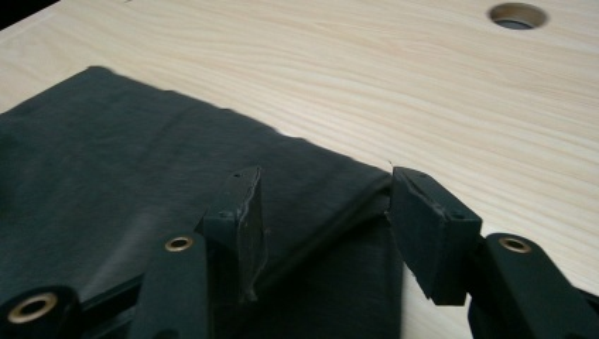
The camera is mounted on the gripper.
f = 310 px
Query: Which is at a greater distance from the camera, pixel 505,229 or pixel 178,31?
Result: pixel 178,31
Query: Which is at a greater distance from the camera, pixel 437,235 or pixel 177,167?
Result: pixel 177,167
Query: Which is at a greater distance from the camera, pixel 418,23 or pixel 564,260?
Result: pixel 418,23
